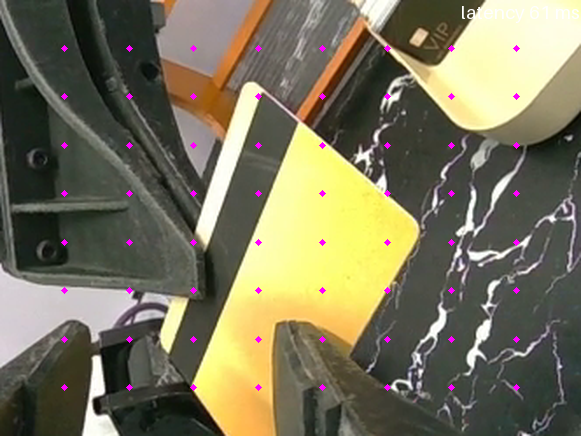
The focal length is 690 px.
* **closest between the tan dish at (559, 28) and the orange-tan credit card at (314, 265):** the orange-tan credit card
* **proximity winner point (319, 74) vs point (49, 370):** point (49, 370)
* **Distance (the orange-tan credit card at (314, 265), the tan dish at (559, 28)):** 326 mm
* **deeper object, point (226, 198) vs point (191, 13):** point (191, 13)
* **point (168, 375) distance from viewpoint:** 453 mm
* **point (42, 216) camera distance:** 211 mm
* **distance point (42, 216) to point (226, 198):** 78 mm
